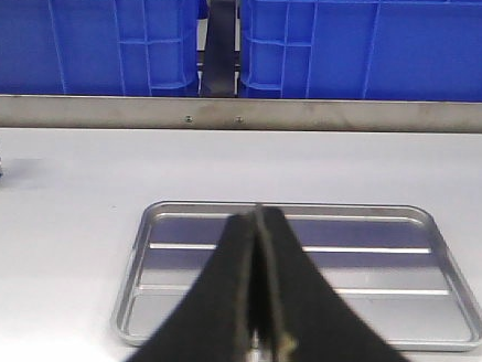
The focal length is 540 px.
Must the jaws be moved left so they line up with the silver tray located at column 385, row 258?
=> No
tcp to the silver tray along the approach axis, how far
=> The silver tray: 0.237 metres.
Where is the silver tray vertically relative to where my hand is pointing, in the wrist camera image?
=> Around 0.178 metres down, I think.
